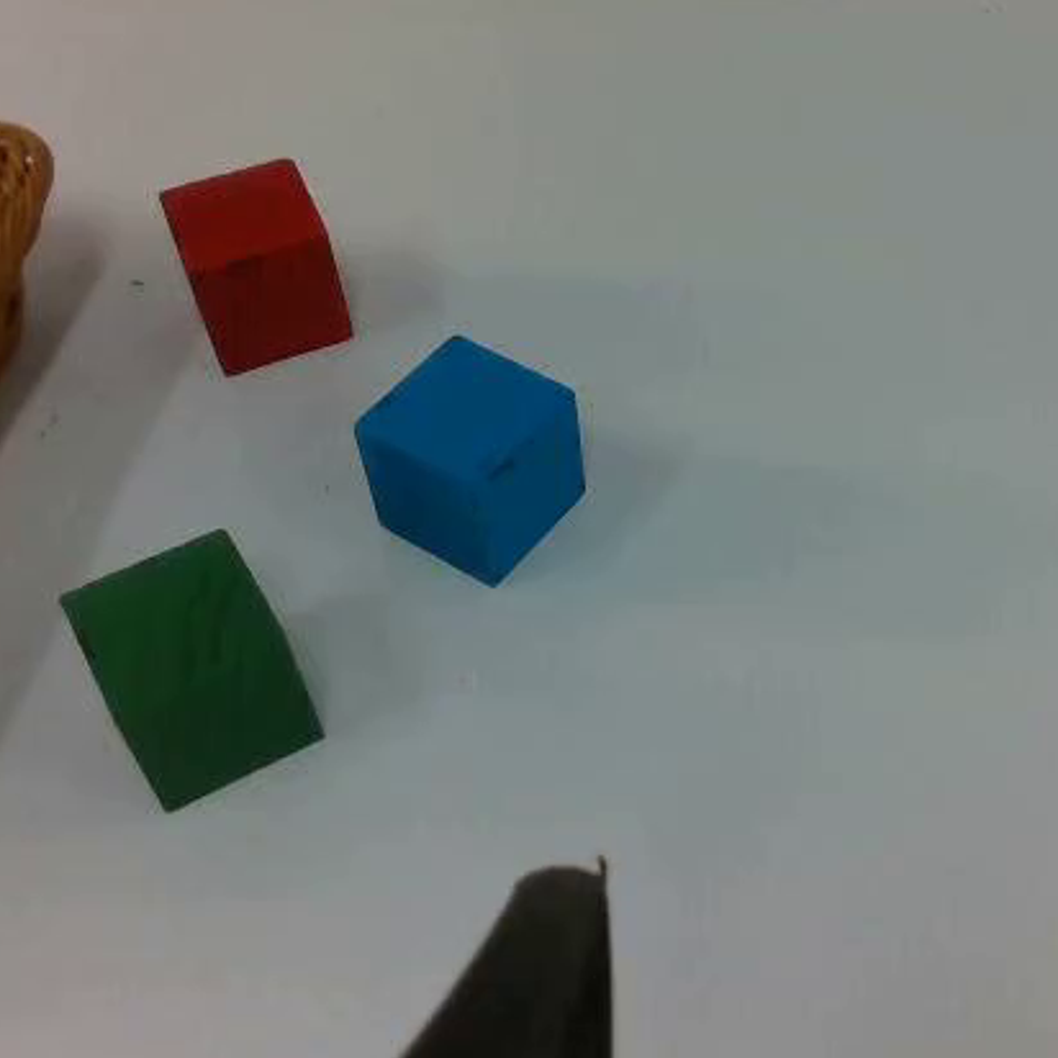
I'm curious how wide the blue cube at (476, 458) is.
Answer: 74 mm.
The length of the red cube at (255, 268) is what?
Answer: 68 mm.
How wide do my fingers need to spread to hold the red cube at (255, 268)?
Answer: 48 mm.
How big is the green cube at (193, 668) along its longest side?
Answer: 69 mm.
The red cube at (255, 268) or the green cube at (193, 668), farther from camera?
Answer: The red cube.
